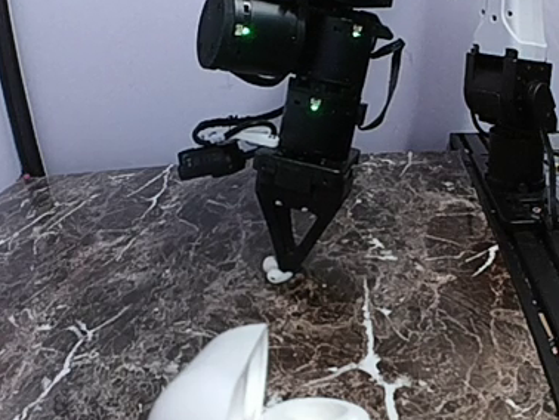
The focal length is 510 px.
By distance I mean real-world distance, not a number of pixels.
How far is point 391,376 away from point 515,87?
0.970ft

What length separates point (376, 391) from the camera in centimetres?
28.7

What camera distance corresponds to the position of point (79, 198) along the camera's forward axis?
0.661 meters

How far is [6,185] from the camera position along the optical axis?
2.672 feet

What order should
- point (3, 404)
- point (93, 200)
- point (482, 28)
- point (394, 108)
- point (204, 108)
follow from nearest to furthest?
point (3, 404)
point (482, 28)
point (93, 200)
point (394, 108)
point (204, 108)

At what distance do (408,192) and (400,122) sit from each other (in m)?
0.219

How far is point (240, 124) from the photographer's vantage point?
398 mm

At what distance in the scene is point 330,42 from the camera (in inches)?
13.35

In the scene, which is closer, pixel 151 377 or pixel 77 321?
pixel 151 377

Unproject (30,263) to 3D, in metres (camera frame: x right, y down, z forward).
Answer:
(-0.268, 0.056, 0.499)

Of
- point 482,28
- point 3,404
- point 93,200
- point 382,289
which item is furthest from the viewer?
point 93,200

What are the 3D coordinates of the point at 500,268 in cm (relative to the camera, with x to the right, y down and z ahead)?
(18.0, 4.7, 38.6)

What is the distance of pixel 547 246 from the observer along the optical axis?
0.403 meters

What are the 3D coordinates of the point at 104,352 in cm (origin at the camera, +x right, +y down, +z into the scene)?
(-13.0, 10.4, 35.0)

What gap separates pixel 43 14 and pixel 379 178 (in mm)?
621

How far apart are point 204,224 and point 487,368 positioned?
33.2 centimetres

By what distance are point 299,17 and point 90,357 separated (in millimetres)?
284

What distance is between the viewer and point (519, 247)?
0.408 metres

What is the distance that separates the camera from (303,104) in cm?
35.9

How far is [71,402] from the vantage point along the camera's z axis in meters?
0.304

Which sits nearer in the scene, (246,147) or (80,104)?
(246,147)

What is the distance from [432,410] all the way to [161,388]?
0.171 m
